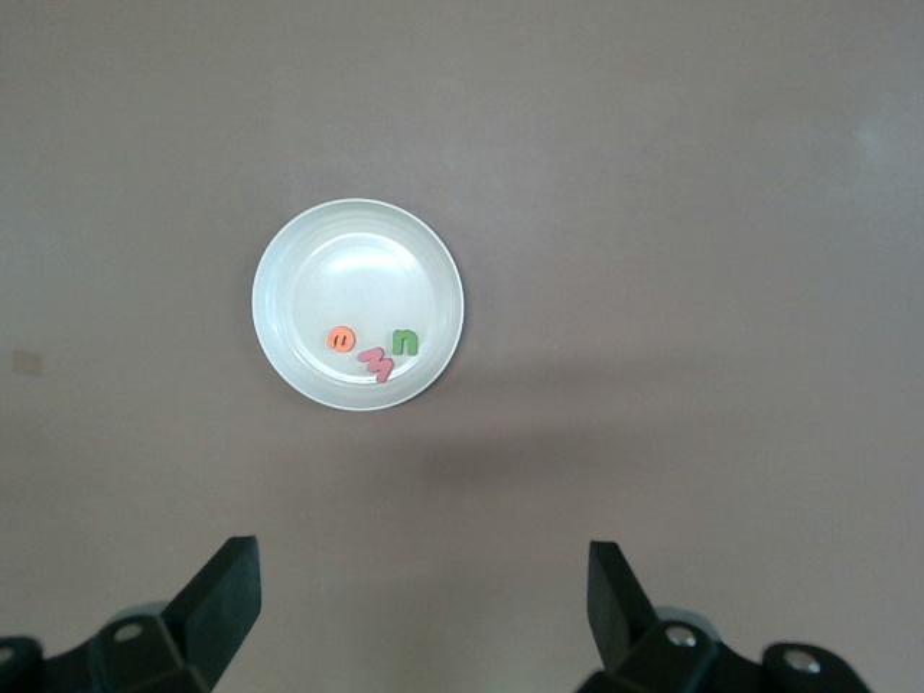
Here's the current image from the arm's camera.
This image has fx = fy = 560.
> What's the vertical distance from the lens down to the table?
54.3 centimetres
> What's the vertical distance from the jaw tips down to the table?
38.9 centimetres
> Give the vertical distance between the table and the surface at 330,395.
1.6 centimetres
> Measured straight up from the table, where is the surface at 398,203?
0.0 centimetres
